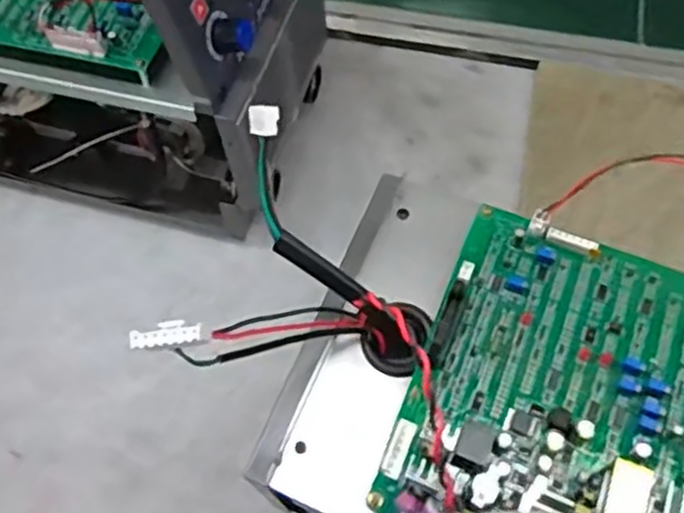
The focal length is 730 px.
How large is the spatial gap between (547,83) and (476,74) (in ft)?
0.235

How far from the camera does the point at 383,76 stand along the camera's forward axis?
73.2 centimetres

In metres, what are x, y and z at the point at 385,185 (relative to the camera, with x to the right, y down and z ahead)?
(0.027, -0.046, 0.452)

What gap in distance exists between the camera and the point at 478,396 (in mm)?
383

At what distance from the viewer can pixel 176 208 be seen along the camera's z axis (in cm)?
67.7

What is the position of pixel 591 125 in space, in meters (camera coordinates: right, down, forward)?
(0.239, -0.128, 0.689)

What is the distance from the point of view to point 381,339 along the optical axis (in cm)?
41.4

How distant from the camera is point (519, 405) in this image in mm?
381

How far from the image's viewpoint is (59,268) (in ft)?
2.115

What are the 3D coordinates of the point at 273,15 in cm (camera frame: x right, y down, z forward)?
(-5.3, -18.6, 54.0)

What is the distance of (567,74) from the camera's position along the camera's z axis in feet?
2.348

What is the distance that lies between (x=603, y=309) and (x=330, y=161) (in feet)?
1.120

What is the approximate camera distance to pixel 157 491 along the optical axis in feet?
1.870

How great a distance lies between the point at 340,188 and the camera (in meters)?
0.670
